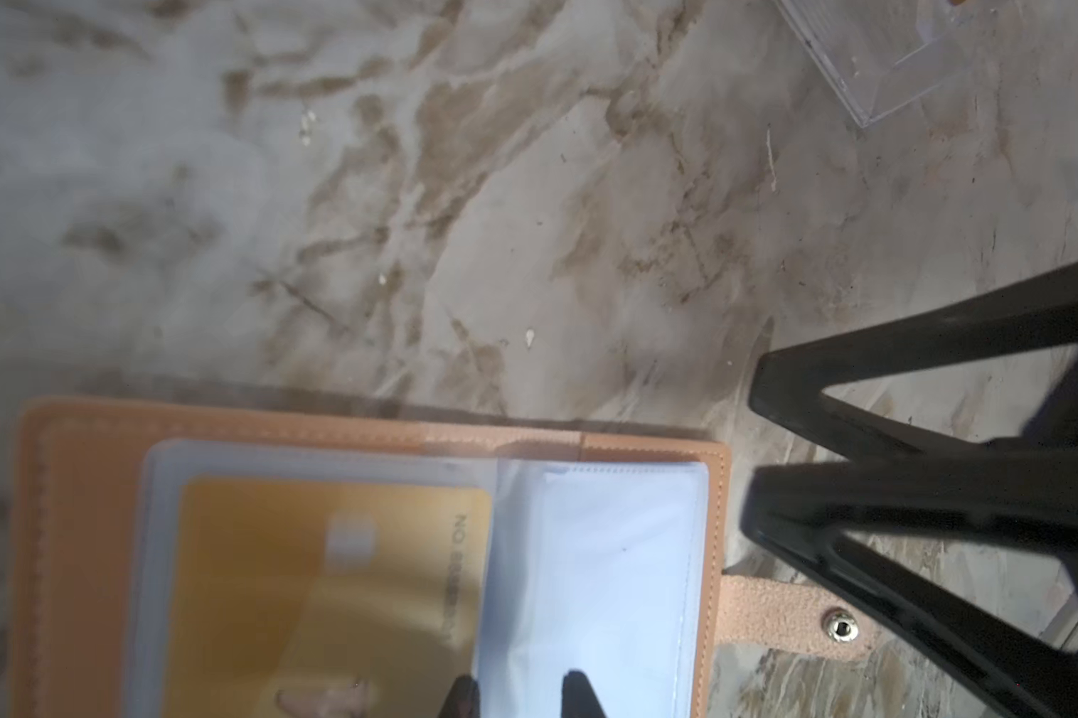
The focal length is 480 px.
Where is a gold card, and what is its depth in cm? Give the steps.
Location: (327, 578)
Edges: (167, 650), (459, 674)
Apparent size = √((459 - 167)² + (674 - 650)²) = 293 px
Real size ≈ 5.1 cm
Distance = focal length × real size / apparent size = 480 × 5.1 / 293 = 8.4 cm
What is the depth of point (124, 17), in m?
0.074
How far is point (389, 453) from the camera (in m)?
0.096
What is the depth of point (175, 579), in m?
0.077
